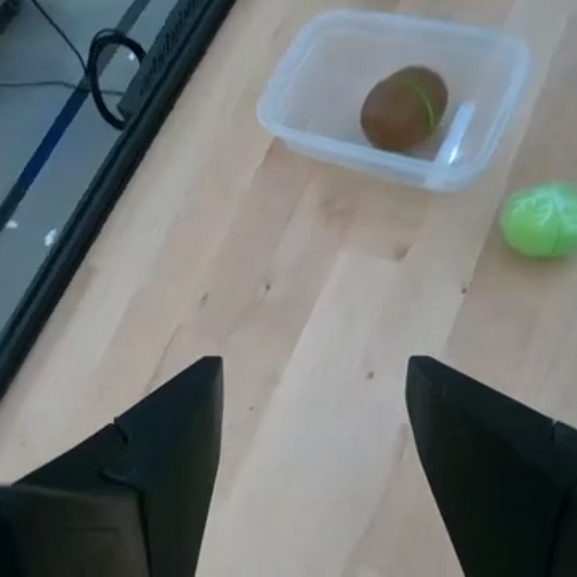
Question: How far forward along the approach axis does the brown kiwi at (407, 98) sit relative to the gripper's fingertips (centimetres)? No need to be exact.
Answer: 29 cm

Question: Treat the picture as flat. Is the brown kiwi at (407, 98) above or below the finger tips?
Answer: above

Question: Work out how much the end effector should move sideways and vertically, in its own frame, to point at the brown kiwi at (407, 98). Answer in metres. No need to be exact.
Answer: 0.08 m right / 0.06 m up

